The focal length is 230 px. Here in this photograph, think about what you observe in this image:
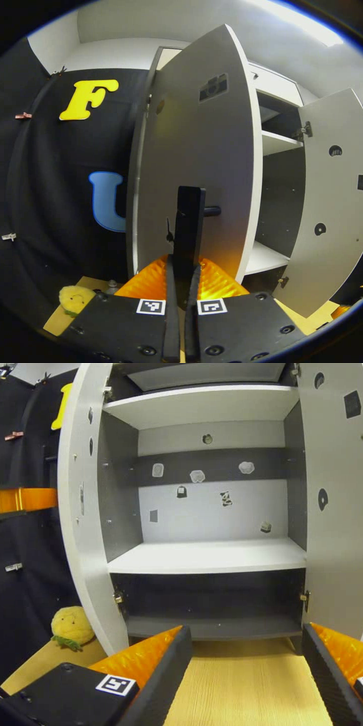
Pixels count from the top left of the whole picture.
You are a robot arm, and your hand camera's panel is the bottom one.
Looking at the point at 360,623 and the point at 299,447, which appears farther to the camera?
the point at 299,447

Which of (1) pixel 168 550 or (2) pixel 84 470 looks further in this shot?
(1) pixel 168 550

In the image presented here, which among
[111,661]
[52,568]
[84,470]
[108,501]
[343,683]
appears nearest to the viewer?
[343,683]

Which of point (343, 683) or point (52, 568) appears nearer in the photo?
point (343, 683)

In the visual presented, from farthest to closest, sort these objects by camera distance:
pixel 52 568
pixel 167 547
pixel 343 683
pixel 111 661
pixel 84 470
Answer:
pixel 52 568
pixel 167 547
pixel 84 470
pixel 111 661
pixel 343 683

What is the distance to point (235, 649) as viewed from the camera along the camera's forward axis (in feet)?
1.93

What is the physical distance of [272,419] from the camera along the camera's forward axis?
0.59 metres

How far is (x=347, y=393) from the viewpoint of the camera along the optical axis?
17.2 centimetres

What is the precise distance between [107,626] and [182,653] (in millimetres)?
391

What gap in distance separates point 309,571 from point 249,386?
0.50 meters

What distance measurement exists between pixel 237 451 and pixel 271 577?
496 mm

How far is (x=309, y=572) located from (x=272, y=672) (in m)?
0.31

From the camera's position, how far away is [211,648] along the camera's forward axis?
0.61 m

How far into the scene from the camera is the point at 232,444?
0.65 meters

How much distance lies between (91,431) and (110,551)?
33.1cm

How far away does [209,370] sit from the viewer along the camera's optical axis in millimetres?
529

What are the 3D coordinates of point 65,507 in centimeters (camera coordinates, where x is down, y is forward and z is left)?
(-6.8, 37.3, 21.5)

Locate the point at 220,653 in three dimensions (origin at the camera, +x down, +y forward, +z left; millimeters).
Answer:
(353, 583, -90)

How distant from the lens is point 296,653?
507 mm

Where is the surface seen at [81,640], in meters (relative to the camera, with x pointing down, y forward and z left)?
(0.353, 0.643, 0.351)

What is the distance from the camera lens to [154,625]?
601 millimetres

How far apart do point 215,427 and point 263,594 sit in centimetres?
63.9

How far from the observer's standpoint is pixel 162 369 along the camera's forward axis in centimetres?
51.6
